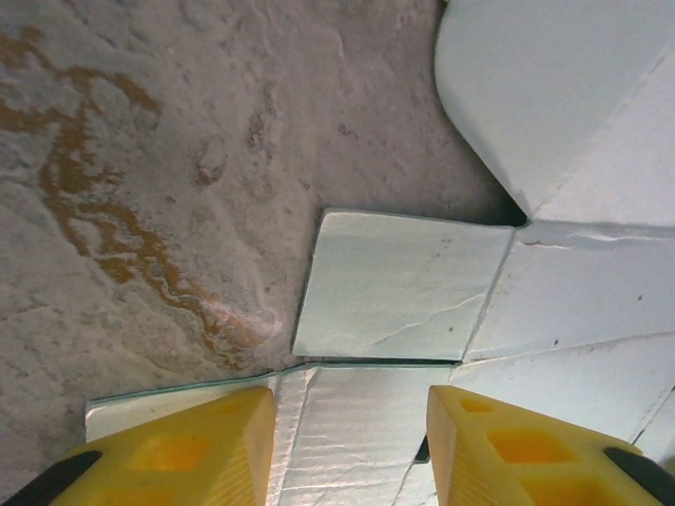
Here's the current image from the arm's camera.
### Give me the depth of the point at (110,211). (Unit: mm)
about 60 millimeters

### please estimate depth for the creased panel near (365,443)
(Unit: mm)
about 114 millimeters

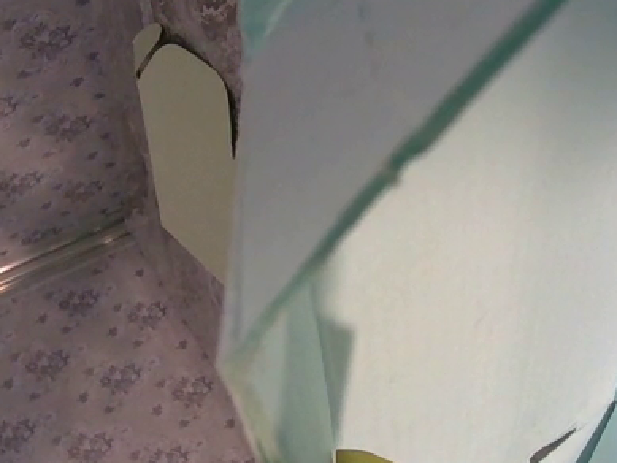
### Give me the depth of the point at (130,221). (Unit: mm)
about 758 millimeters

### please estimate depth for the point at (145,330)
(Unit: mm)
about 776 millimeters

